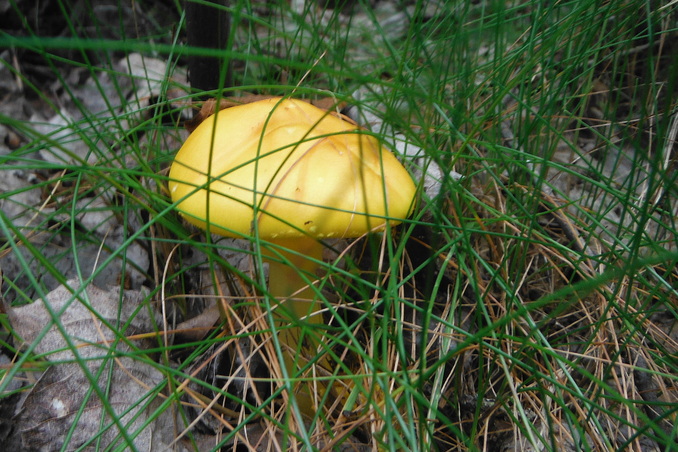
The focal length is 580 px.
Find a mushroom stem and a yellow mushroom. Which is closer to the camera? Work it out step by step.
Mushroom stem: pixel (296, 308), depth ≈ 20.1 cm
Yellow mushroom: pixel (289, 195), depth ≈ 15.6 cm
Comparison: 15.6 < 20.1
Closer: yellow mushroom
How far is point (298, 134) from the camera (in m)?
0.170
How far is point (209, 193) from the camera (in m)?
0.157
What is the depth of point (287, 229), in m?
0.155
